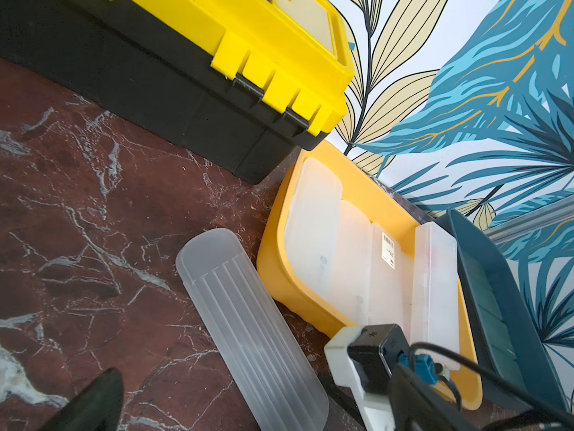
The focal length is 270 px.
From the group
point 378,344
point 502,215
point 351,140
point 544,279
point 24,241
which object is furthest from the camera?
point 502,215

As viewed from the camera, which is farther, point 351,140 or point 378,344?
point 351,140

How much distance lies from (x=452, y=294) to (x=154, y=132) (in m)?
0.473

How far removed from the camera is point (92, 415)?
0.069 m

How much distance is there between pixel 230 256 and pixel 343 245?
18.8 centimetres

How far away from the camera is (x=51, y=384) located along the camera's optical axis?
166mm

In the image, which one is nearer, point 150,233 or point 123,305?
point 123,305

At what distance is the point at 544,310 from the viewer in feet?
2.384

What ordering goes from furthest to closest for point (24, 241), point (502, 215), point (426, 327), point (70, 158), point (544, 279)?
point (502, 215), point (544, 279), point (426, 327), point (70, 158), point (24, 241)

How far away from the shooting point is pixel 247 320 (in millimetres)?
268

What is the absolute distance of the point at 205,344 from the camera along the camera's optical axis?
24.7cm

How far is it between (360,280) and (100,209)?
1.094ft

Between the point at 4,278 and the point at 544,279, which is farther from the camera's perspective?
the point at 544,279

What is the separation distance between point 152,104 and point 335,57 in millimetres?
189

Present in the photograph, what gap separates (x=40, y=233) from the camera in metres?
0.199

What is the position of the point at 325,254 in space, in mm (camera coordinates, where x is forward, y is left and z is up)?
(338, -45, -45)

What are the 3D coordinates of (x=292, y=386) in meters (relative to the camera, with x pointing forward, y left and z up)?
(0.273, -0.004, -0.164)

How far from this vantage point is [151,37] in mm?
213

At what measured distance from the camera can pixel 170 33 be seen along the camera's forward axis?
8.34 inches

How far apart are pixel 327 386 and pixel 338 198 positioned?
0.764 ft

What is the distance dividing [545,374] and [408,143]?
0.493 meters

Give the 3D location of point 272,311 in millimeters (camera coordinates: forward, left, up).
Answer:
(291, 18, -98)

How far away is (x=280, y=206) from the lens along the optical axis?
30.5 centimetres
